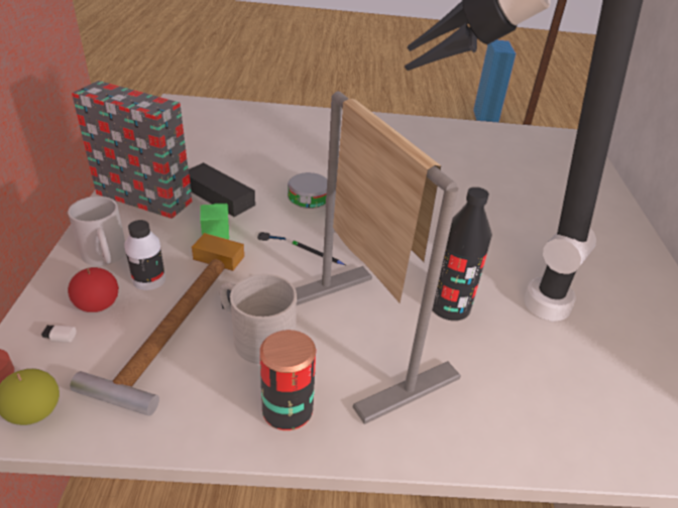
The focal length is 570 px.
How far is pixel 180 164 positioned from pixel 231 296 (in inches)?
14.25

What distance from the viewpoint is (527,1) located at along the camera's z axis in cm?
74.8

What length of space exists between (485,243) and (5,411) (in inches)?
25.20

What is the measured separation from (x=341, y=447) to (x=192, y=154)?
77.2 centimetres

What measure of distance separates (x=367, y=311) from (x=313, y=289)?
94mm

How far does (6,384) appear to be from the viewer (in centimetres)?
69.2

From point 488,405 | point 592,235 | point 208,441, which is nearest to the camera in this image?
point 208,441

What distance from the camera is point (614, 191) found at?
1.25 metres

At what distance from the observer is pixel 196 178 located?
1110mm

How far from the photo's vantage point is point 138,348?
2.702 feet

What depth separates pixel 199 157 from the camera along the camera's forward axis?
1244mm

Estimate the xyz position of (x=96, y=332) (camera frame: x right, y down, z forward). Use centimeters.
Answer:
(-34.8, 11.3, 84.3)

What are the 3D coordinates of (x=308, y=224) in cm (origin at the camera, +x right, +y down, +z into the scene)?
(-5.7, -5.6, 107.9)

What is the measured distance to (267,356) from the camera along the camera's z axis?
666mm

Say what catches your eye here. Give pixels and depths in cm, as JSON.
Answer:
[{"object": "block", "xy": [221, 188], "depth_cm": 108.9}, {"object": "plug", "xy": [59, 333], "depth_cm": 81.7}, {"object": "cube", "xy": [215, 220], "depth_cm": 99.8}]

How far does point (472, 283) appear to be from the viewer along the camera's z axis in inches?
33.66

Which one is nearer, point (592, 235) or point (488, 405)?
point (488, 405)

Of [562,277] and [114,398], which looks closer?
[114,398]
